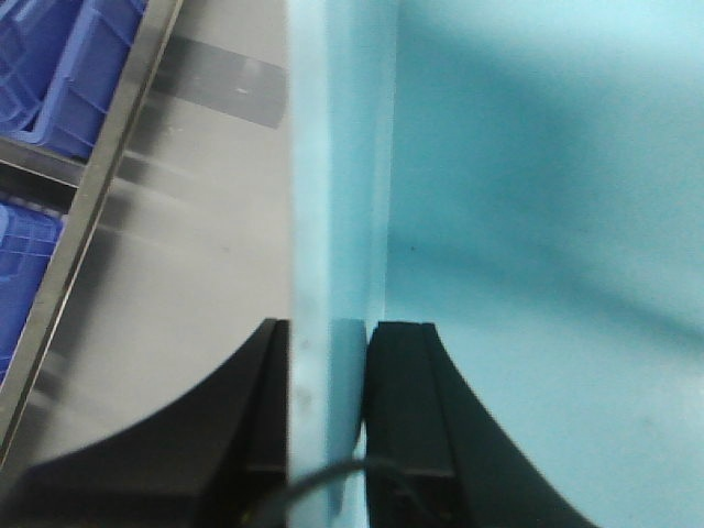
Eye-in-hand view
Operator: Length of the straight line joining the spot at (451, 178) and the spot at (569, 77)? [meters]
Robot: Approximately 0.045 meters.
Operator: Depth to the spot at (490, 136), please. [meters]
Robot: Approximately 0.172 meters.
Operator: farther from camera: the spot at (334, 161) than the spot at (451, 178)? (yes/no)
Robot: No.
